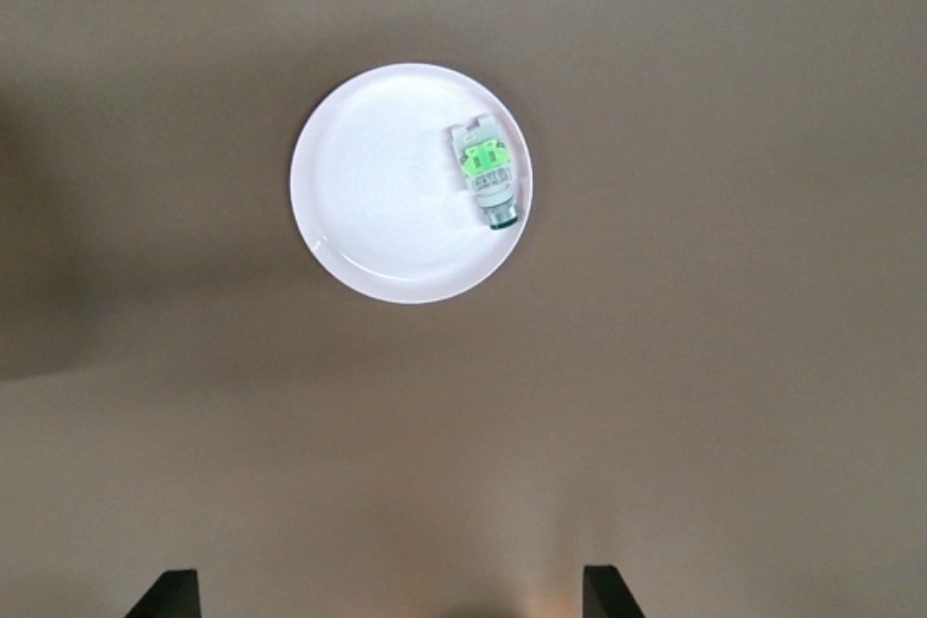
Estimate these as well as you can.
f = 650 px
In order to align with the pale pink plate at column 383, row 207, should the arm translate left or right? left
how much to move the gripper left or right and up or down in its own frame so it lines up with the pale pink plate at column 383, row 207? left by 26mm, up by 124mm
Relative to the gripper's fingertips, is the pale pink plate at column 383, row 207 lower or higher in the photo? higher
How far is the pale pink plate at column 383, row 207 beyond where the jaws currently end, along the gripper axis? 366mm
